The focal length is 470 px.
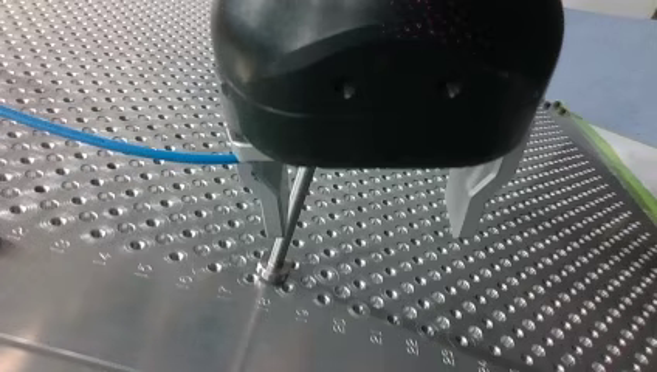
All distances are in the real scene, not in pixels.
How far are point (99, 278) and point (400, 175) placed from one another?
25.7cm

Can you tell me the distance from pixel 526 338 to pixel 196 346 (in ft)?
0.627

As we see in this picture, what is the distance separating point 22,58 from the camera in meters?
0.366

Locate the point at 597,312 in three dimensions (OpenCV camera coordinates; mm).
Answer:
(184, 80, 328)

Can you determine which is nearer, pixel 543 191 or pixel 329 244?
pixel 329 244

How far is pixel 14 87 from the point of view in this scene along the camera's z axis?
1.071 feet

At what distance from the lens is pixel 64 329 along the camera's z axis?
0.194 metres

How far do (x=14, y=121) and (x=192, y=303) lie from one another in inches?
7.03

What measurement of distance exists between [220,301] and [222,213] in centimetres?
7.4

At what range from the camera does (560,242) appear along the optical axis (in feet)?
1.303

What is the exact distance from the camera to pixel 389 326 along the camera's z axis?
0.835 ft

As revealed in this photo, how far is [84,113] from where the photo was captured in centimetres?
32.8

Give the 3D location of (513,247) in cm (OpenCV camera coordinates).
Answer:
(14.1, 3.9, 36.6)

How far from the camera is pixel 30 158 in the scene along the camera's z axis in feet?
0.895

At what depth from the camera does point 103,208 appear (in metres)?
0.258

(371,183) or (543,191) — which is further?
(543,191)

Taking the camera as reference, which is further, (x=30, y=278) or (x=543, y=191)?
(x=543, y=191)

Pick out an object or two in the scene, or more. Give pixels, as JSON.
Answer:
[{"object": "thin post", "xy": [292, 210]}, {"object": "blue cable", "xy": [99, 143]}]
